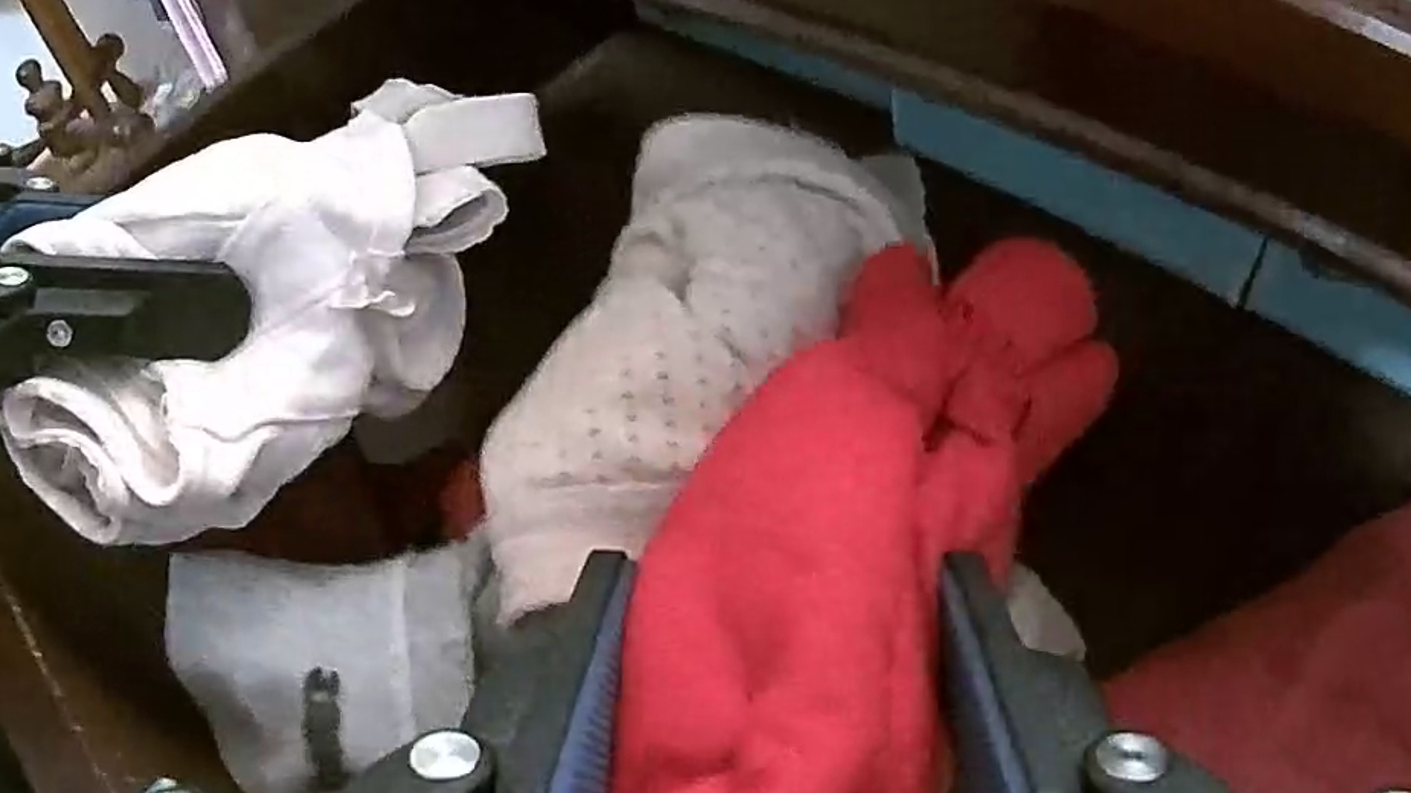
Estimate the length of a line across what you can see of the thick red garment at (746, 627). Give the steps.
True size ≈ 3.3 cm
Edges: (637, 581), (936, 708)
Apparent size = √((936 − 637)² + (708 − 581)²) = 325 px
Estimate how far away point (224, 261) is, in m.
0.14
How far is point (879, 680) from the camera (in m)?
0.08
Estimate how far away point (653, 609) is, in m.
0.09
